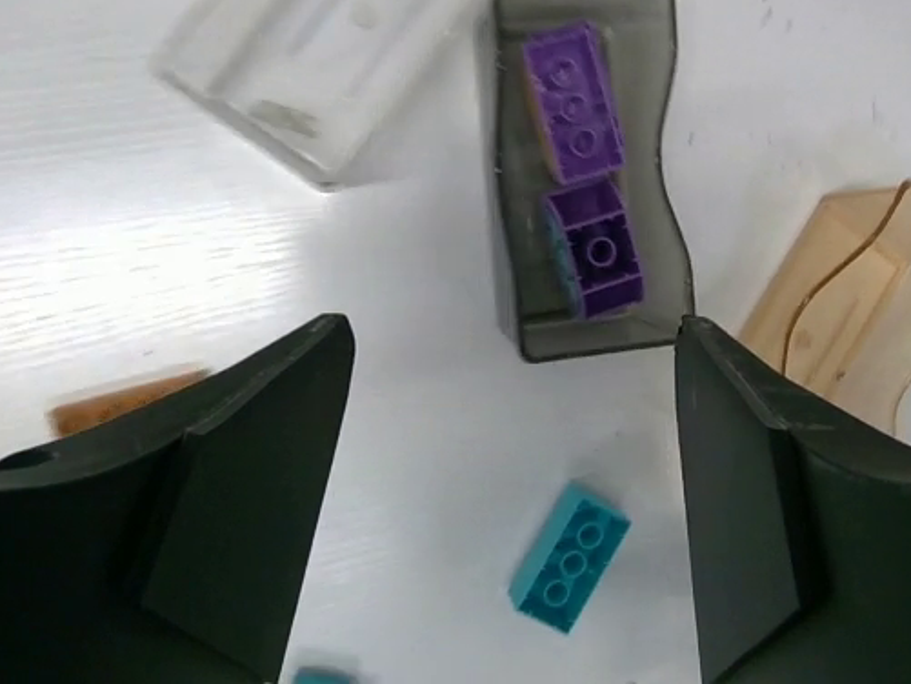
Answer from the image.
**To head to the small teal lego at (557, 575), should the purple lego at (570, 88) move down or up in the image?
(a) down (b) up**
(a)

**Looking at the gripper camera image, is the small teal lego at (557, 575) wider than 5.5 centimeters?
(a) No (b) Yes**
(a)

**Can you tell me if the purple lego at (570, 88) is narrow enough for a gripper that opens to 1.6 centimeters?
(a) No (b) Yes**
(a)

